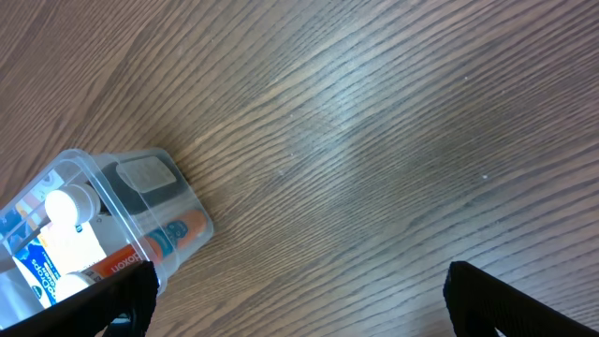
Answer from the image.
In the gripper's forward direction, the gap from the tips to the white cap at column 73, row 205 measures 109 mm.
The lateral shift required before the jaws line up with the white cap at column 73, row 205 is 158 mm to the left.
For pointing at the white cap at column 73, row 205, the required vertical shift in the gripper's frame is down.
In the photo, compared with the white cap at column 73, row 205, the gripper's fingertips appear lower.
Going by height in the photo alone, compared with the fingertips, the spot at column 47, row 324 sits lower.
